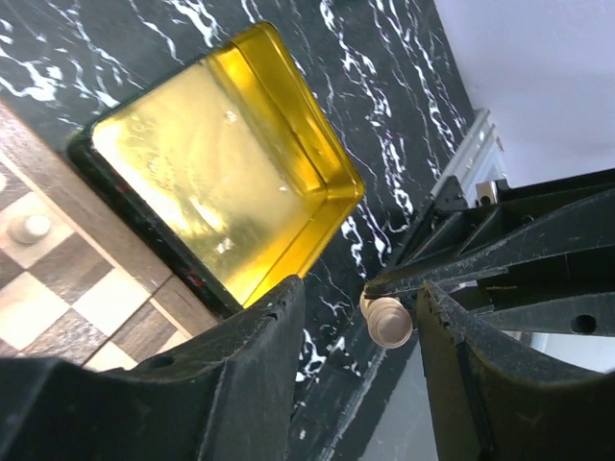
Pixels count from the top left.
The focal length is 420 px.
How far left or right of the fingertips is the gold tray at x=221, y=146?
113 mm left or so.
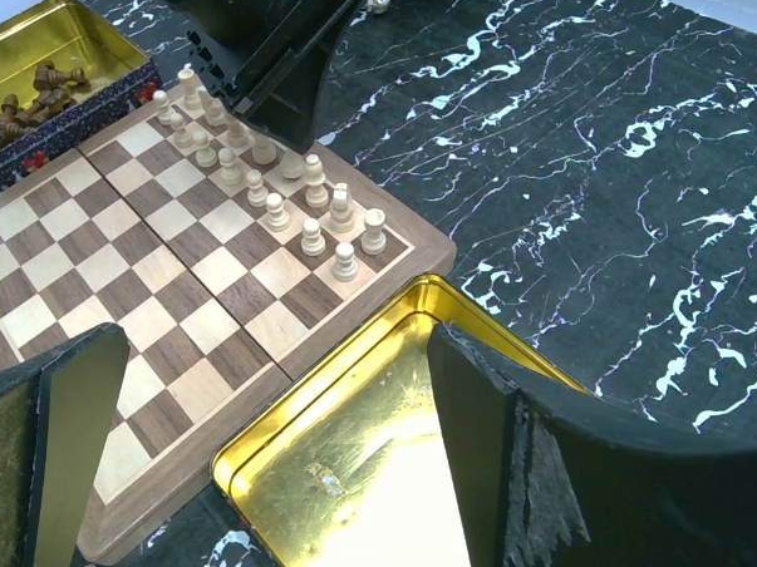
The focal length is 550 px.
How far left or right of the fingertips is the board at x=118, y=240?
122 mm left or so.
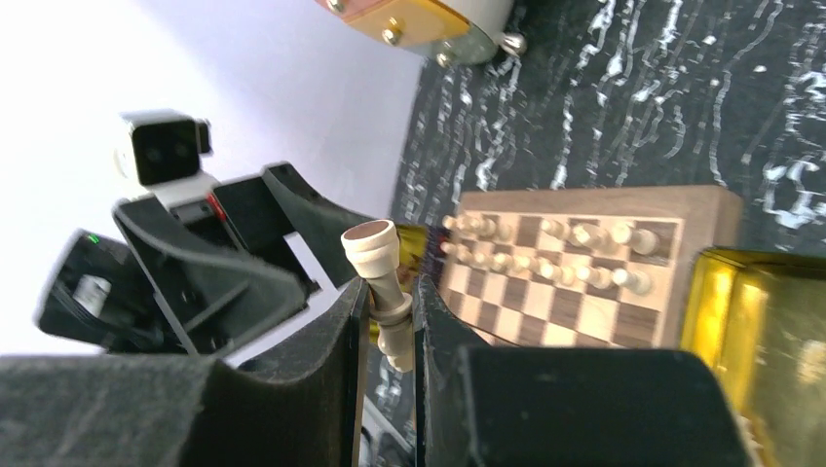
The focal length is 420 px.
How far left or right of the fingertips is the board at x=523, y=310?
108 mm right or so.
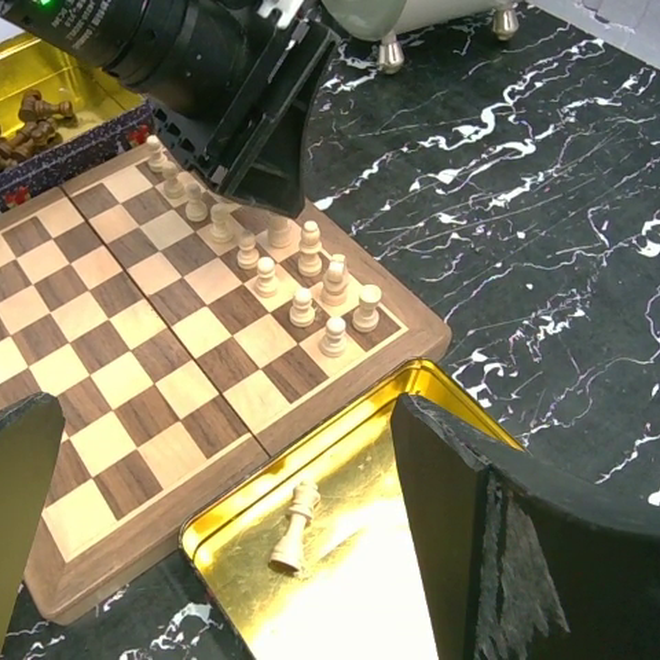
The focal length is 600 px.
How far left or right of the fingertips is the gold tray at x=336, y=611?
51 mm right or so.
